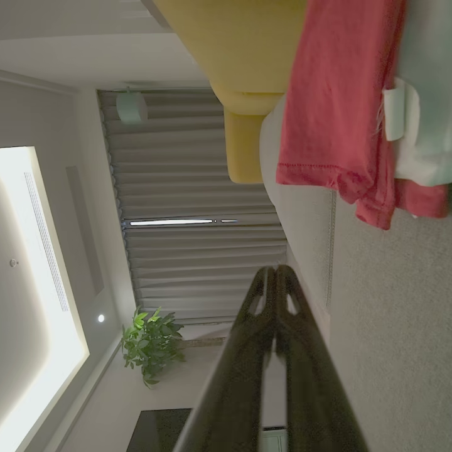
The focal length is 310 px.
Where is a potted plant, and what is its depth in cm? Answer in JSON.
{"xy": [152, 344], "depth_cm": 333.5}
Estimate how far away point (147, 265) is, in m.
3.957
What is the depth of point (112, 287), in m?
3.962
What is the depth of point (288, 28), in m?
0.547
